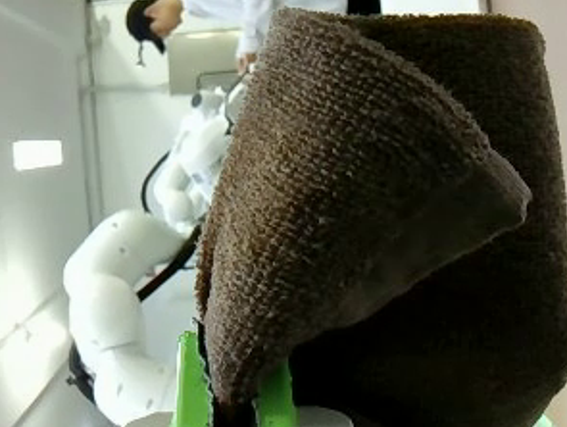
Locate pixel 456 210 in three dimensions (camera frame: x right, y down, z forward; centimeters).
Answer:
(3.1, 0.0, 12.3)

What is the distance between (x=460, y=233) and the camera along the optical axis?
126 millimetres

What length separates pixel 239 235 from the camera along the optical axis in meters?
0.130

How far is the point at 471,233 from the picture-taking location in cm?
12.7

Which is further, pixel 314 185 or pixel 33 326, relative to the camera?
pixel 33 326

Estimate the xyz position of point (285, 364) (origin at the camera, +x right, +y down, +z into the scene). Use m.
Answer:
(0.001, 0.029, 0.133)

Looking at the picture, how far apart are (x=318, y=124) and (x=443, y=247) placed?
3.2 centimetres

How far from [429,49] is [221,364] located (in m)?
0.073

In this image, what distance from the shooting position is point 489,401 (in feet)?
0.492

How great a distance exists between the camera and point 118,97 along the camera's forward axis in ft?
19.827

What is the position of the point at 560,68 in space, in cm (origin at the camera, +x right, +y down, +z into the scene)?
(21.5, -10.7, 50.6)

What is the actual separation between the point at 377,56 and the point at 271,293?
4.5 centimetres

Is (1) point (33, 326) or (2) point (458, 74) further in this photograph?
(1) point (33, 326)

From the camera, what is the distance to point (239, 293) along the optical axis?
0.126 meters

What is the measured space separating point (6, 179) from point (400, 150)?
4.251 metres

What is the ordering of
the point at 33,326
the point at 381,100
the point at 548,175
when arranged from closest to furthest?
the point at 381,100 < the point at 548,175 < the point at 33,326

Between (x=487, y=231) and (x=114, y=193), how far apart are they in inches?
242.55

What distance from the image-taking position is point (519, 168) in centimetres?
14.0

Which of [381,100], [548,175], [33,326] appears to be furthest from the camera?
[33,326]

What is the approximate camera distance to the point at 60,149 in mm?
5151

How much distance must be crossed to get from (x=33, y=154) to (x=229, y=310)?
476.4 cm

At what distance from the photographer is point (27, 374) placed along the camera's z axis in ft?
13.204

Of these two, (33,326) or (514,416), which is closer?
(514,416)
